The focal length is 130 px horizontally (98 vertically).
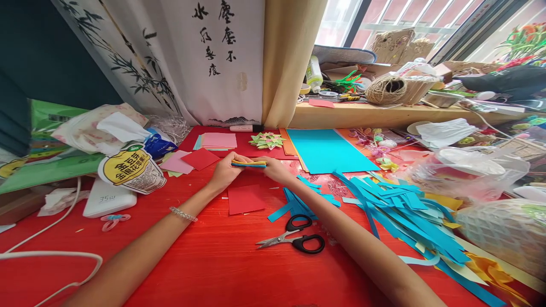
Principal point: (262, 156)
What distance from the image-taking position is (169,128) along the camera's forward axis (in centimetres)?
45.5

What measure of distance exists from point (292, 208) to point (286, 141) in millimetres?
299

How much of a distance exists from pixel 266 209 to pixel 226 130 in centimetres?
40.7

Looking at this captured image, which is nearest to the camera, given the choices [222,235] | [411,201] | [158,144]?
[222,235]

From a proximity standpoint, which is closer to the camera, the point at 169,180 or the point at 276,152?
the point at 169,180

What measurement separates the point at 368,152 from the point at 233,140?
1.529ft

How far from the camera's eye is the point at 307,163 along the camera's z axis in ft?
1.299

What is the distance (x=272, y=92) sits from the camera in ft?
1.333

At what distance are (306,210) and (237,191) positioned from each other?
156 mm

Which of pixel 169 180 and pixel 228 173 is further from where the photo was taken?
pixel 169 180

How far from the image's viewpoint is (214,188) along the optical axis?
0.261 meters

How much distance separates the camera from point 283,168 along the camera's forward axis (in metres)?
0.297

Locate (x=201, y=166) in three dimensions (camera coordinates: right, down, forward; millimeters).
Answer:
(-169, 36, 371)

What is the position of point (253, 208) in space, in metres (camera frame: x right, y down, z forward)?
(-0.019, 0.141, 0.278)

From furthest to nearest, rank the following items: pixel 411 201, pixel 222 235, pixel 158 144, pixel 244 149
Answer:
pixel 244 149, pixel 158 144, pixel 411 201, pixel 222 235

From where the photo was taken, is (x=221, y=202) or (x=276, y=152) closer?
(x=221, y=202)

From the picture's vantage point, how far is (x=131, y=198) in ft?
0.906

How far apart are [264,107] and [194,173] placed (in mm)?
345

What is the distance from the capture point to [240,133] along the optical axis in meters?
0.520

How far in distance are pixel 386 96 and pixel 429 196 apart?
1.386ft

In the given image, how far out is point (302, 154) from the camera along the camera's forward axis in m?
0.433

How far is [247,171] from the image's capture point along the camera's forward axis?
354mm

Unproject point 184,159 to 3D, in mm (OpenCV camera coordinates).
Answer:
(-221, 10, 381)
